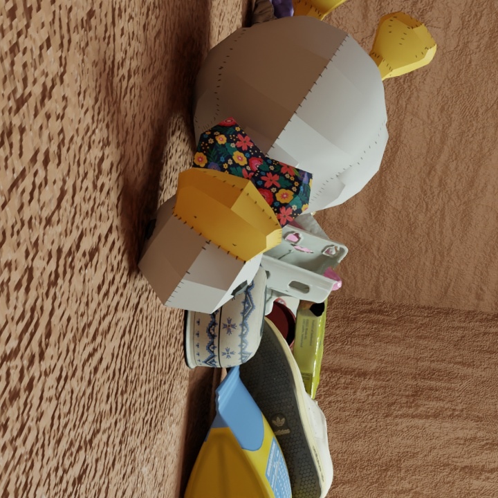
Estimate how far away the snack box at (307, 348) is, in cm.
90.8
